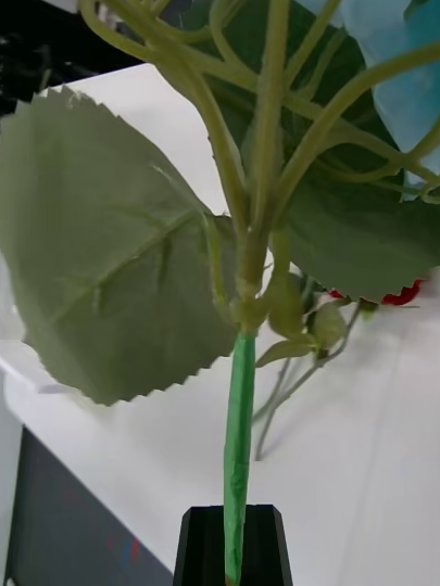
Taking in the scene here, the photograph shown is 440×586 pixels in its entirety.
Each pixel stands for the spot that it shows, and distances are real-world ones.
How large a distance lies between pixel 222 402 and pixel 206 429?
4.8 cm

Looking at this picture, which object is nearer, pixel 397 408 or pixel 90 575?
pixel 397 408

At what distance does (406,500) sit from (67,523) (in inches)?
95.97

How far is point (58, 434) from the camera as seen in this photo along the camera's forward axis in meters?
0.826

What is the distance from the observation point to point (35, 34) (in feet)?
3.295

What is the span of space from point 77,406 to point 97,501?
1624 millimetres

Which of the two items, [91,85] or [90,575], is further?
[90,575]

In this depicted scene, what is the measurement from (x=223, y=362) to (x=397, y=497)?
0.792ft

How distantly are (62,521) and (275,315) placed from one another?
2502 millimetres

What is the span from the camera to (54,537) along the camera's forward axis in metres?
2.406

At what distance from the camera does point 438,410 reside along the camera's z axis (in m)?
0.363

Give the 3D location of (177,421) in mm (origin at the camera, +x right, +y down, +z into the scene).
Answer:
(-59, 179, 589)

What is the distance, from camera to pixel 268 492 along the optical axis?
48.0 cm

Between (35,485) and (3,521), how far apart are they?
0.383m

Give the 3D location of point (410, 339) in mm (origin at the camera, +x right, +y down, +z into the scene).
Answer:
(172, 42, 382)

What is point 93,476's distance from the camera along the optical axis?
0.733 m

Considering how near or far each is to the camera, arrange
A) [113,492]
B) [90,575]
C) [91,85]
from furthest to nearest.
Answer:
[90,575] > [91,85] > [113,492]

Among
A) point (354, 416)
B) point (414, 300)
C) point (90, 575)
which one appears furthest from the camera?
point (90, 575)

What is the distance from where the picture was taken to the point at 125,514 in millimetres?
666

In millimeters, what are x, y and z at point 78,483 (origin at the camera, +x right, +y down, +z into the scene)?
(-756, 1021, 2248)

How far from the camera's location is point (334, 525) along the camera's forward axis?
1.387ft

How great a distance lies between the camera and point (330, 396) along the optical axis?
43.3cm

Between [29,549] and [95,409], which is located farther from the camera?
[29,549]
